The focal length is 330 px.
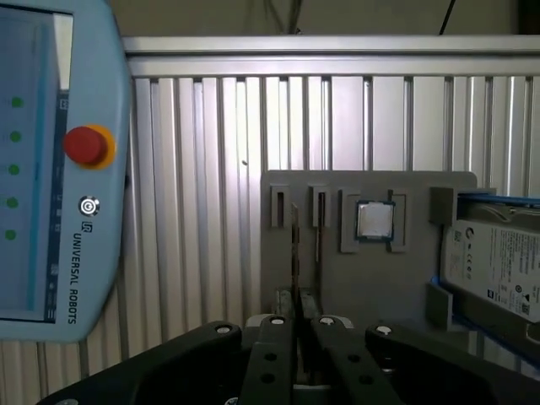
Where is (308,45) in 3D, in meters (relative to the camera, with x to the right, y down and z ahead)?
(0.035, -0.149, 0.306)

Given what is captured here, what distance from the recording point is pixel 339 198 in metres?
0.307

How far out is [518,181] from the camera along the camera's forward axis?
32.5 centimetres

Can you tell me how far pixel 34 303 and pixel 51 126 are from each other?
0.501 feet

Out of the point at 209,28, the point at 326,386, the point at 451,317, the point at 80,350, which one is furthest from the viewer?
the point at 209,28

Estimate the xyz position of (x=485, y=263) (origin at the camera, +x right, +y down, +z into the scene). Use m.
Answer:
(0.167, 0.045, 0.257)

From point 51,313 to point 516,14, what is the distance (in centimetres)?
148.6

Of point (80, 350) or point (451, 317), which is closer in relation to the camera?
point (451, 317)

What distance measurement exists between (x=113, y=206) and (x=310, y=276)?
0.187m

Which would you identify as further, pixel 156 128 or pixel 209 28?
pixel 209 28

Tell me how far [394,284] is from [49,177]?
0.324 m

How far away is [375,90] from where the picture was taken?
31.2 cm

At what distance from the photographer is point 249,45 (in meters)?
0.305

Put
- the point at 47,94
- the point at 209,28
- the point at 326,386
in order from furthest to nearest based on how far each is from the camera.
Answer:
the point at 209,28
the point at 47,94
the point at 326,386

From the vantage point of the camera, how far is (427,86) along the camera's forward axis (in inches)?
12.34

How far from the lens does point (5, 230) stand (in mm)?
280

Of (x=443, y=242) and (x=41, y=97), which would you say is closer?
(x=41, y=97)

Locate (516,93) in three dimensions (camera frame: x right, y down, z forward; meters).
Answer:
(0.238, -0.109, 0.318)

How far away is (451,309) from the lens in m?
0.288

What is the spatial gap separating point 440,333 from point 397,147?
189mm

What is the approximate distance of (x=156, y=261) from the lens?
31.6cm

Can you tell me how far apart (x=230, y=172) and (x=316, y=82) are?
0.116m

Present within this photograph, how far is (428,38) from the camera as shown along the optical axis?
0.308m
